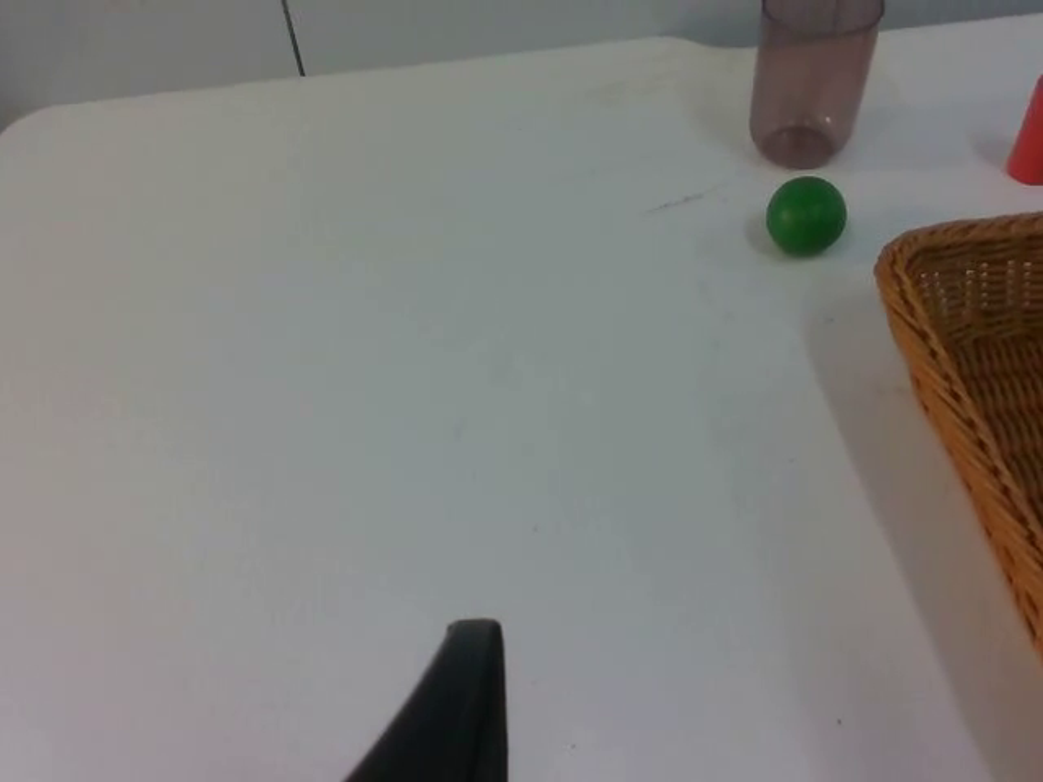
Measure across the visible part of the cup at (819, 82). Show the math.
Real size ≈ 6.6 cm
Edges: (754, 75), (863, 87)
Size in the image = √((863 − 754)² + (87 − 75)²) = 110 px
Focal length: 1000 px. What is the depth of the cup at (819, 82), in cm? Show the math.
Depth = focal length × real size / size in the image = 1000 × 6.6 / 110 = 60.0 cm
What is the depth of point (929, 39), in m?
0.755
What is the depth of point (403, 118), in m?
0.735
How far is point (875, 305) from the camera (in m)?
0.570
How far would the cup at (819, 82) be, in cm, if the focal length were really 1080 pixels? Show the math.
Depth = focal length × real size / size in the image = 1080 × 6.6 / 110 = 64.8 cm
